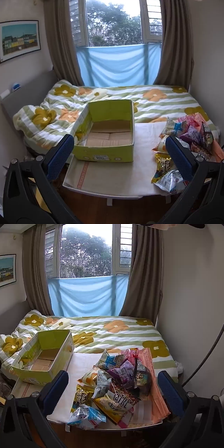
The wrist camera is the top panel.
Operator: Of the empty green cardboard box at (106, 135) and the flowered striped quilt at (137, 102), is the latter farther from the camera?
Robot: Yes
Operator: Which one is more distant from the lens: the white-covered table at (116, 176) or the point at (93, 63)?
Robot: The point at (93, 63), it's more distant.
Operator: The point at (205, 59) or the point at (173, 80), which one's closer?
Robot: That would be the point at (205, 59).
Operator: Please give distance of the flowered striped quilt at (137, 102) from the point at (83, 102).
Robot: ~0.608 metres
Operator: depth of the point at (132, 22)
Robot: The camera is 1.181 metres from the point at (132, 22).
